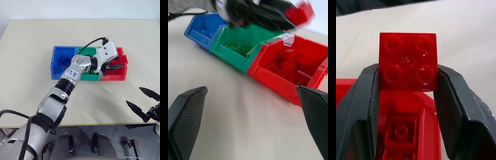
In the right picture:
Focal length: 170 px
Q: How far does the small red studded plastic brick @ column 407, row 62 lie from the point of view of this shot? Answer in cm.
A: Estimated at 9.2 cm.
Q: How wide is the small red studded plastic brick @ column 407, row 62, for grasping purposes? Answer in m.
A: About 0.032 m across.
